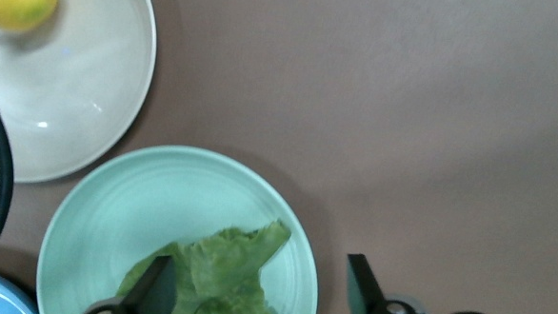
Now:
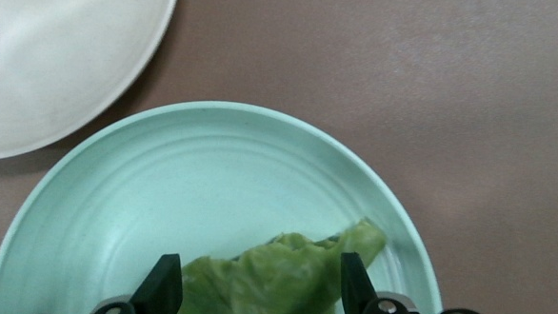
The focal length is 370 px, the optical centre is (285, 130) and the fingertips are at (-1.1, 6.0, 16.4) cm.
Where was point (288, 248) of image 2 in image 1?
[224, 239]
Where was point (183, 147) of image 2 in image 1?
[159, 171]
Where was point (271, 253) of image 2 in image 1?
[213, 242]
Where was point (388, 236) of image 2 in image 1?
[291, 231]
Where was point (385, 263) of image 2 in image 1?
[289, 248]
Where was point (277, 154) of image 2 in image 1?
[222, 177]
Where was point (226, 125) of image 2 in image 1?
[187, 159]
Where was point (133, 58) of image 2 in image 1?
[125, 108]
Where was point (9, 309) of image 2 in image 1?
[52, 273]
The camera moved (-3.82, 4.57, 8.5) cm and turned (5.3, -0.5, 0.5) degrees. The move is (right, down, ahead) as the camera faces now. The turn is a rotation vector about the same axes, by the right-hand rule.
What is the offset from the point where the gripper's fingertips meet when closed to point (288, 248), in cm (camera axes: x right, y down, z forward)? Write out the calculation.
Match in image 1: (224, 239)
Lens distortion: small
With the camera's turn undone = (224, 239) rotated by (-5.3, 0.5, -0.5) degrees = (227, 278)
Shift in x = 227 - 288 = -61 px
Pixels from centre = 227 - 285 = -58 px
Depth = (focal length * move right - pixels from centre * move ahead) / shift = (370 * (-3.82) - (-58) * 8.5) / (-61) = (-1413.4 - (-493)) / (-61) = -920.4 / (-61) = 15.1 cm
Right of the camera = (x - centre x) * depth / focal length = (288 - 285) * 15.1 / 370 = 0.1 cm
Down from the camera = (y - centre y) * depth / focal length = (248 - 130) * 15.1 / 370 = 4.8 cm
From the fingertips = (right, down, depth) - fingertips = (0.1, 4.8, 15.1) - (-1.1, 6.0, 16.4) = (1.2, -1.2, -1.3) cm
Would the fingertips close on that exact spot? maybe
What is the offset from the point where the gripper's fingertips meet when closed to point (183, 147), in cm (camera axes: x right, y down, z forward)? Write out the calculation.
Match in image 1: (159, 171)
Lens distortion: small
With the camera's turn undone = (159, 171) rotated by (-5.3, 0.5, -0.5) degrees = (161, 207)
Shift in y = 207 - 147 = 60 px
Pixels from centre = 207 - 130 = 77 px
Depth = (focal length * move down - pixels from centre * move ahead) / shift = (370 * 4.57 - 77 * 8.5) / 60 = (1690.9 - 654.5) / 60 = 1036.4 / 60 = 17.3 cm
Right of the camera = (x - centre x) * depth / focal length = (183 - 285) * 17.3 / 370 = -4.8 cm
Down from the camera = (y - centre y) * depth / focal length = (147 - 130) * 17.3 / 370 = 0.8 cm
From the fingertips = (right, down, depth) - fingertips = (-4.8, 0.8, 17.3) - (-1.1, 6.0, 16.4) = (-3.7, -5.2, 0.9) cm
Would the fingertips close on that exact spot? no
